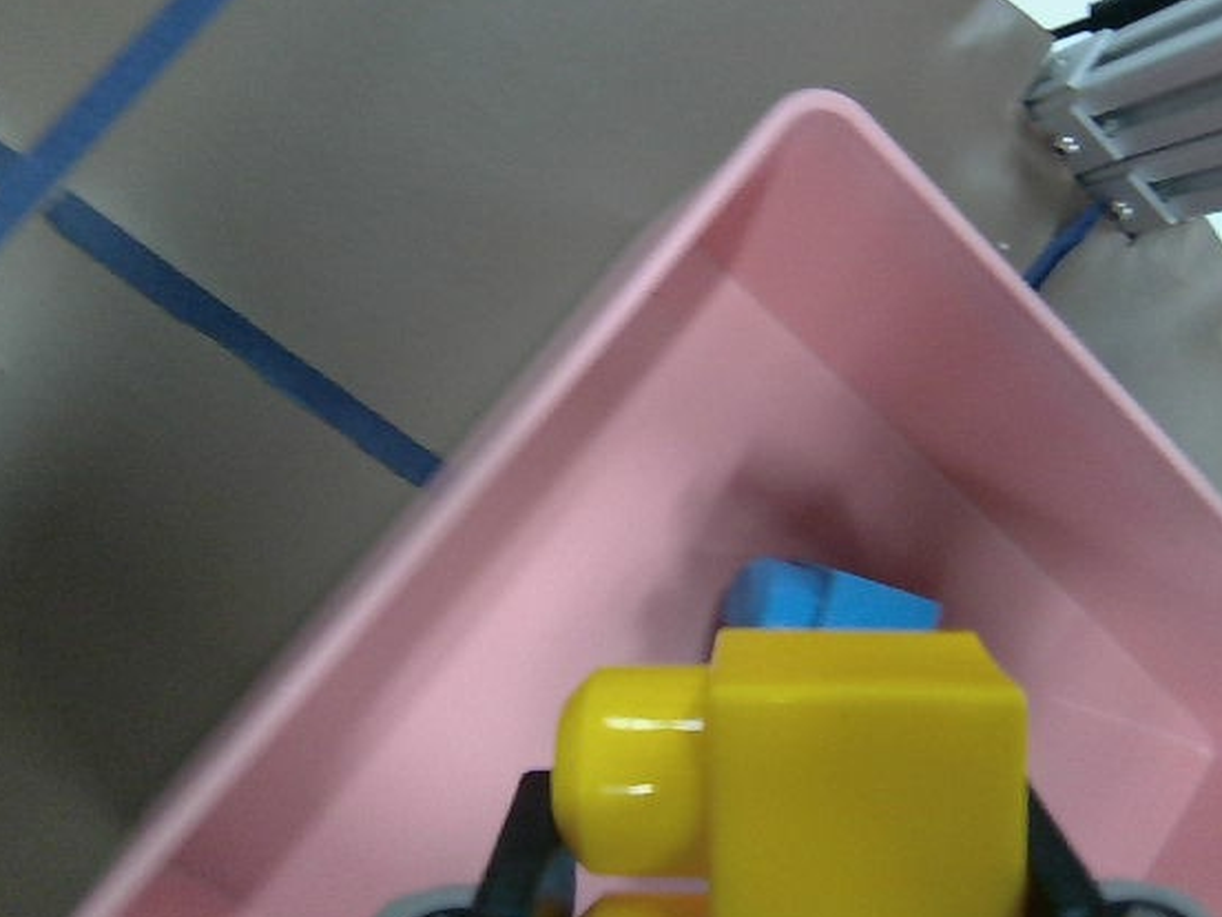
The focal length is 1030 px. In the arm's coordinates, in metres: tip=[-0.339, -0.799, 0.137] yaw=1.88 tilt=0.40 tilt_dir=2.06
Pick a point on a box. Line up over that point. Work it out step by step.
Box: at (811, 373)
Spot straight below the gripper: (780, 806)
Gap right in the picture: about 0.078 m
Gap up in the picture: about 0.071 m
Picture right, in the arm's axes = (cos(yaw), sin(yaw)) = (cos(1.88), sin(1.88)) = (-0.304, 0.953)
Picture up, in the arm's axes = (-sin(yaw), cos(yaw)) = (-0.953, -0.304)
Move = gap right * picture right + gap up * picture up = 0.078 * (-0.304, 0.953) + 0.071 * (-0.953, -0.304) = (-0.091, 0.053) m
Target = tip + move = (-0.339, -0.799) + (-0.091, 0.053) = (-0.430, -0.746) m
Distance to move = sqrt((-0.091)^2 + 0.053^2) = 0.105 m
Lined up before moving (within 0.02 m)? 0.105 >= 0.02, so no
